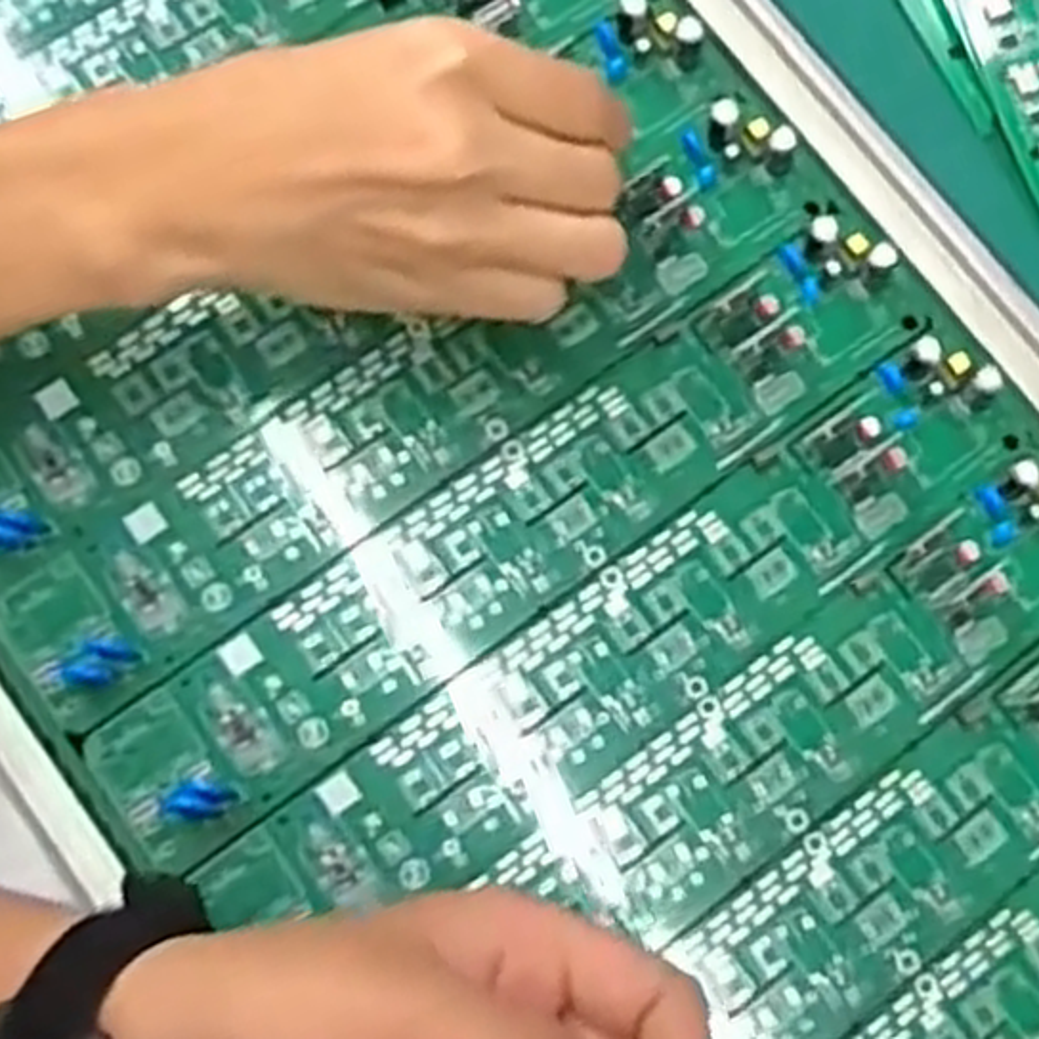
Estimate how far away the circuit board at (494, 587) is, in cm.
40.5
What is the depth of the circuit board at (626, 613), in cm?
40.0
